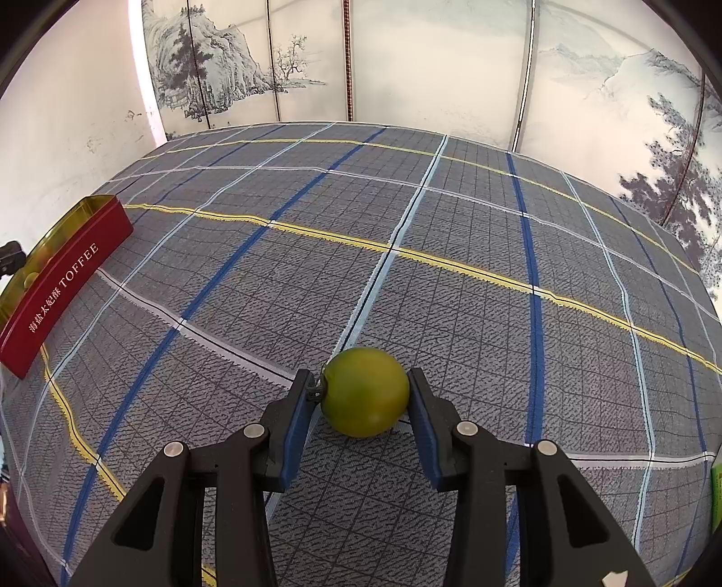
Input: I need the width of the yellow-green fruit near (364, 400).
[A] 0.6 inches
[B] 0.3 inches
[C] 1.2 inches
[D] 0.2 inches
Output: [C]
Input: Checking: how far is the yellow-green fruit near (364, 400) from my camera right now?
[A] 2.0 inches
[B] 3.7 inches
[C] 1.1 inches
[D] 6.9 inches
Output: [B]
